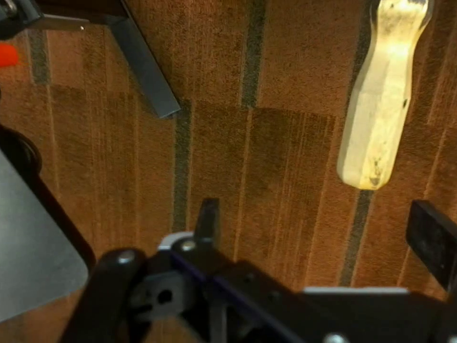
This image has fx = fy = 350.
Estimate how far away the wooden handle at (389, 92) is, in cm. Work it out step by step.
Actual size: about 3.6 cm
Edge pixels: (354, 84), (410, 98)
Apparent size = sqrt((410 - 354)^2 + (98 - 84)^2) = 58 px
Distance from the camera = focal length * actual size / apparent size = 350 * 3.6 / 58 = 21.7 cm
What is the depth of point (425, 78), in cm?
105.6
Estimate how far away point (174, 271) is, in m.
0.111
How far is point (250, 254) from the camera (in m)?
1.269
